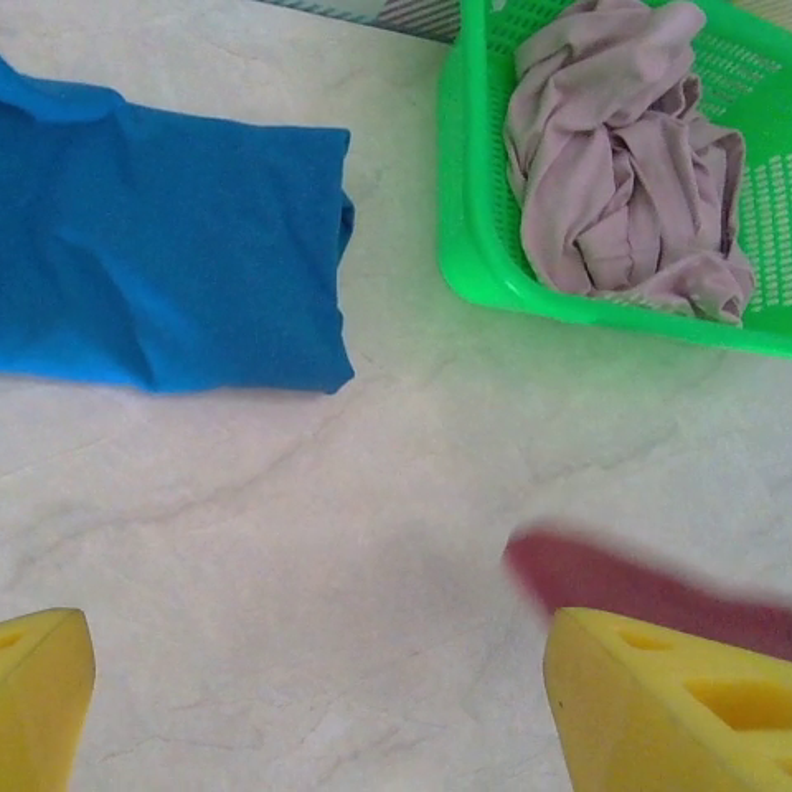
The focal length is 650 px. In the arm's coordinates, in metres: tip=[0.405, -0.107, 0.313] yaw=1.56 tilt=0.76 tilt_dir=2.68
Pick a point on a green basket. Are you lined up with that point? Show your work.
Green basket: at (472, 198)
Where the gripper would land if it went straight down: (115, 569)
Gap right in the picture ≈ 0.180 m
Gap up in the picture ≈ 0.209 m
Picture right, in the arm's axes = (cos(yaw), sin(yaw)) = (cos(1.56), sin(1.56)) = (0.011, 1.000)
Picture up, in the arm's axes = (-sin(yaw), cos(yaw)) = (-1.000, 0.011)
Move = gap right × picture right + gap up × picture up = 0.180 × (0.011, 1.000) + 0.209 × (-1.000, 0.011) = (-0.207, 0.182) m
Target = tip + move = (0.405, -0.107) + (-0.207, 0.182) = (0.198, 0.075) m
Distance to move = √((-0.207)² + 0.182²) = 0.276 m
Lined up (within 0.02 m)? 0.276 ≥ 0.02, so no
